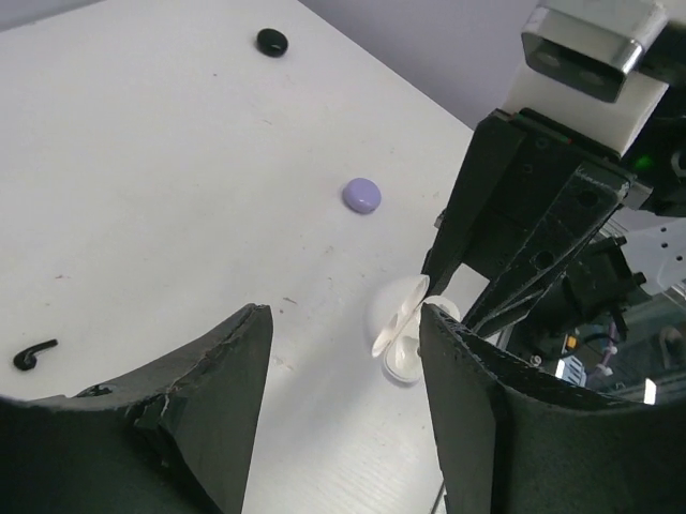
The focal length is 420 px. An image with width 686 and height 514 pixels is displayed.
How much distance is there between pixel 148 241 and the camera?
16.89 inches

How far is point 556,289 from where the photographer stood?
517 millimetres

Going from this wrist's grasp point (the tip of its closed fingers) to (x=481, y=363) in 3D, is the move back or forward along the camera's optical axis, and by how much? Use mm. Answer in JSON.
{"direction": "back", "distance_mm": 60}

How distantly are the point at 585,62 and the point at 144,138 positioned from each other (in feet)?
1.55

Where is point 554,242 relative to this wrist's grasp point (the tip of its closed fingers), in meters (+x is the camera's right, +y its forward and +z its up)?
(0.095, 0.039, 0.026)

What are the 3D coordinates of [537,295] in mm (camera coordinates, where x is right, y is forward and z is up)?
(106, 229, -19)

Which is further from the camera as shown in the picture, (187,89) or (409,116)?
(409,116)

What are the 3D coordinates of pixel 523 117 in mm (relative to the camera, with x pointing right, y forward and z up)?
(84, 196, 68)

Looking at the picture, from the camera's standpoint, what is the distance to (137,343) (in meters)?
0.38

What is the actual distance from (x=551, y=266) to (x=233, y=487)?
6.34 inches

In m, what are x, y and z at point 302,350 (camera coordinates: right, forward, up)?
(-0.042, 0.430, -0.092)

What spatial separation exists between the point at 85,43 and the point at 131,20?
3.20 inches

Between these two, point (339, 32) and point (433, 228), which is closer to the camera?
point (433, 228)

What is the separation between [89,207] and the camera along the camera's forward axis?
42.5 cm

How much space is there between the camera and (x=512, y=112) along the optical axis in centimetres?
20.4

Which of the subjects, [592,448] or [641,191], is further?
[641,191]

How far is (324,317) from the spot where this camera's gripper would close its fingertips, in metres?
0.31

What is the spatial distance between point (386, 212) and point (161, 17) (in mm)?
432

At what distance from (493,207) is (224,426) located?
18.1 centimetres

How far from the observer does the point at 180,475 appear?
0.07 meters

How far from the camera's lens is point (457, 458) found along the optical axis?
9.6 cm

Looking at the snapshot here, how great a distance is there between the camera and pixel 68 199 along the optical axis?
421 millimetres

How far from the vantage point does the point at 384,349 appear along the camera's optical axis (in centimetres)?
19.8

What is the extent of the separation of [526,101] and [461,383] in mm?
159

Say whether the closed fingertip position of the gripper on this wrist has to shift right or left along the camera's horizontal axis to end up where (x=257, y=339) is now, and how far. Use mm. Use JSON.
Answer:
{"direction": "left", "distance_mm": 26}

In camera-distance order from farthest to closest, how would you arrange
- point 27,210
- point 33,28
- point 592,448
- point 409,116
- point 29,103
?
point 409,116 > point 33,28 > point 29,103 > point 27,210 > point 592,448

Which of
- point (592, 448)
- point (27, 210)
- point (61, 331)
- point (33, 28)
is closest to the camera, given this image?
point (592, 448)
